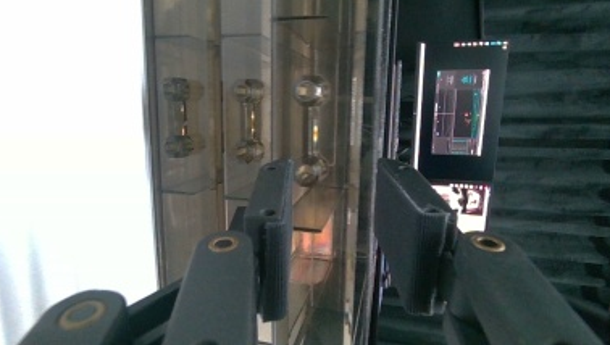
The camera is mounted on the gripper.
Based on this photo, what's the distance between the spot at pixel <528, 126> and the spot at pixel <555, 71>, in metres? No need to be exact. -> 0.3
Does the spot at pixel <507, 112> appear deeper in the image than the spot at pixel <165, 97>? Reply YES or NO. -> YES
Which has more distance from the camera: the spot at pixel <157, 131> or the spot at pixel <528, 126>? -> spot at pixel <528, 126>
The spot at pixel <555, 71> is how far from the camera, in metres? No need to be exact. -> 1.8
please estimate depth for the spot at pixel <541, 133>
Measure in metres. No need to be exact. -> 1.9
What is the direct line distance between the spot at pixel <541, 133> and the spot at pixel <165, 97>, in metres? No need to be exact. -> 2.2
